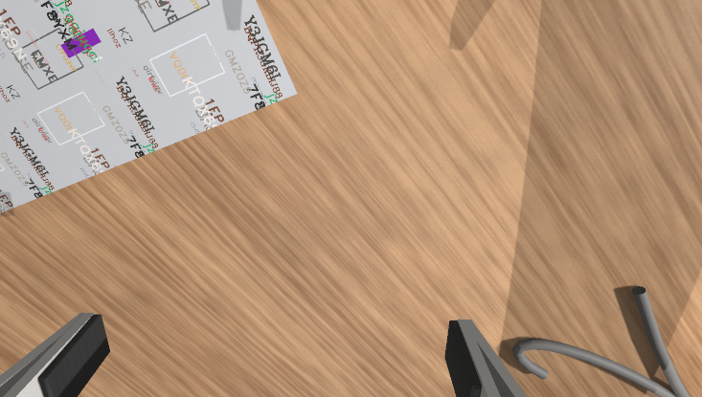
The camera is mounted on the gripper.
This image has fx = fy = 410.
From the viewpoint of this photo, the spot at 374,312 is 23 centimetres away.
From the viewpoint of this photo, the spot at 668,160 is 17 centimetres away.
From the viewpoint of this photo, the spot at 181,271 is 23 centimetres away.
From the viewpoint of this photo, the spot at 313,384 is 26 centimetres away.
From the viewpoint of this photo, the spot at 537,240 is 20 centimetres away.
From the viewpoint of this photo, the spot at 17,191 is 21 centimetres away.
